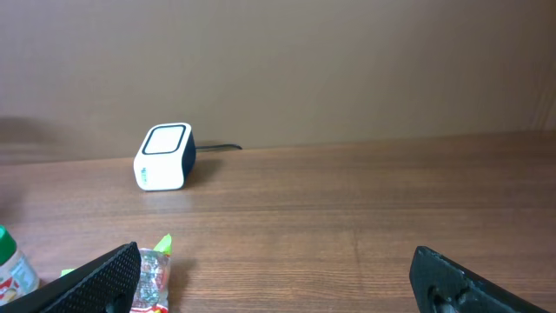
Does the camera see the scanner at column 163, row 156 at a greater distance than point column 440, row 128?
no
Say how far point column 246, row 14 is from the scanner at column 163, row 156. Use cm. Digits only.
29.9
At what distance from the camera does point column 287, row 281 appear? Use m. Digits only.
0.308
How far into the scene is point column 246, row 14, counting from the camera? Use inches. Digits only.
20.3
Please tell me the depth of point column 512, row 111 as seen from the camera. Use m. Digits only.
0.566
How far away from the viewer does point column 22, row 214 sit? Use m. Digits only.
0.486
